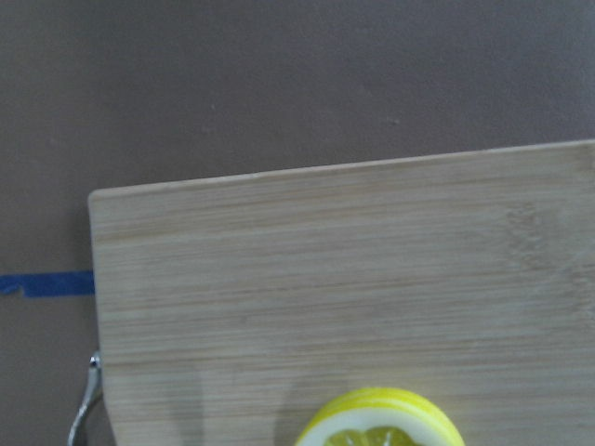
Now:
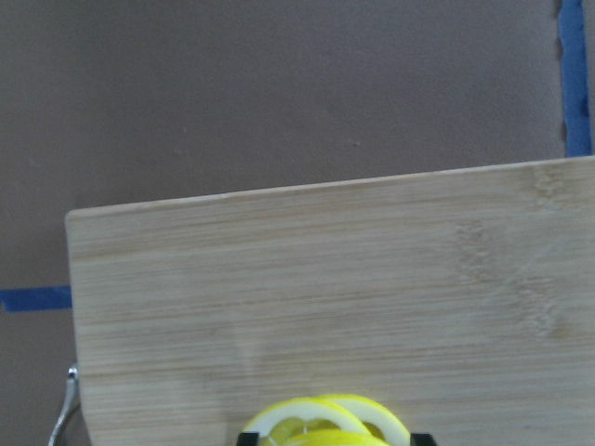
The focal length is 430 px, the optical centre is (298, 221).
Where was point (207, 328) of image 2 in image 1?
[237, 316]
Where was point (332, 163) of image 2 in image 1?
[369, 143]
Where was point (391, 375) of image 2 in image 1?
[434, 368]
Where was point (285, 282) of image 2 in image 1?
[321, 267]
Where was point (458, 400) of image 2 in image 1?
[506, 395]
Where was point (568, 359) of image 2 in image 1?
out of view
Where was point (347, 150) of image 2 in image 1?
[385, 128]
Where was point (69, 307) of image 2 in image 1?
[91, 292]
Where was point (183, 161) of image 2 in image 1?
[211, 140]
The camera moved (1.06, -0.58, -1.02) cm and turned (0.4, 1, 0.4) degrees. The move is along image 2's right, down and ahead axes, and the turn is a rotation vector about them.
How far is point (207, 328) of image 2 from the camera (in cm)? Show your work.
Match in image 1: (237, 316)
Lens distortion: small
With the camera's turn undone = (237, 316) rotated by (-0.4, -1, -0.4) degrees = (230, 320)
Shift in x = 230 − 207 = 23 px
Pixels from centre = 230 − 298 = -68 px
Depth = (focal length × move right − pixels from centre × move ahead) / shift = (430 × 1.06 − (-68) × (-1.02)) / 23 = (455.8 − 69.36) / 23 = 386.44 / 23 = 16.8 cm
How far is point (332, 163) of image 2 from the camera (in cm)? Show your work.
Match in image 1: (369, 143)
Lens distortion: small
With the camera's turn undone = (369, 143) rotated by (-0.4, -1, -0.4) degrees = (361, 146)
Shift in x = 361 − 332 = 29 px
Pixels from centre = 361 − 298 = 63 px
Depth = (focal length × move right − pixels from centre × move ahead) / shift = (430 × 1.06 − 63 × (-1.02)) / 29 = (455.8 − (-64.26)) / 29 = 520.06 / 29 = 17.9 cm
